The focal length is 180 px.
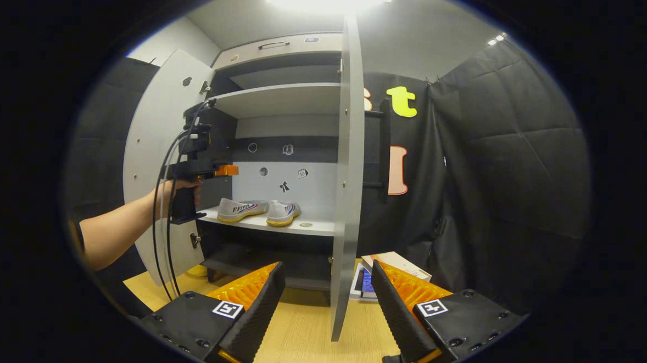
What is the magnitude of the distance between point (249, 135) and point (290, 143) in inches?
7.72

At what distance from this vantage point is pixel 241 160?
71.0 cm

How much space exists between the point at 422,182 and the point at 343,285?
0.959 m

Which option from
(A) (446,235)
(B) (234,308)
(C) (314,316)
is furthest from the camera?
(A) (446,235)

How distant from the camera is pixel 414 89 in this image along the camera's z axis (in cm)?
93.5

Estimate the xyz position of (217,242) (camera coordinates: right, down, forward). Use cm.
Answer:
(-42.3, 26.7, 56.4)

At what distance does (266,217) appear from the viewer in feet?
1.688

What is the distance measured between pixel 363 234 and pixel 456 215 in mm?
568

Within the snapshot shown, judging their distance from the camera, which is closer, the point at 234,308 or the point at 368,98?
the point at 234,308

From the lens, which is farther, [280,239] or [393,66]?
[393,66]

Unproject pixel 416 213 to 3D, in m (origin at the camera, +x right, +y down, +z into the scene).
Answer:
(0.565, 0.216, 0.948)

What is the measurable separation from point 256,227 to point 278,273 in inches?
14.15

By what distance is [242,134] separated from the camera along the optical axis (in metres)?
0.701

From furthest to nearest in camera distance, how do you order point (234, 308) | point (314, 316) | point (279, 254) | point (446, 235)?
point (446, 235) → point (279, 254) → point (314, 316) → point (234, 308)

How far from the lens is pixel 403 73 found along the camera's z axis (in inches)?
36.95

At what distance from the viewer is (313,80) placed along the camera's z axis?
1.942 ft

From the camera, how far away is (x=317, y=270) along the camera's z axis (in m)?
0.484

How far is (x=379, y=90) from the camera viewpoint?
3.130 ft

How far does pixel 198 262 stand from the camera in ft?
1.381

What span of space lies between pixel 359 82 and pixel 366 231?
0.959 metres

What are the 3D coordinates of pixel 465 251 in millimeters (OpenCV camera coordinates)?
(737, 399, 614)

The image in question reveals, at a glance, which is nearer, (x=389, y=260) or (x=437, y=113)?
(x=389, y=260)

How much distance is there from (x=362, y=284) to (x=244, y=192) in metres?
0.644
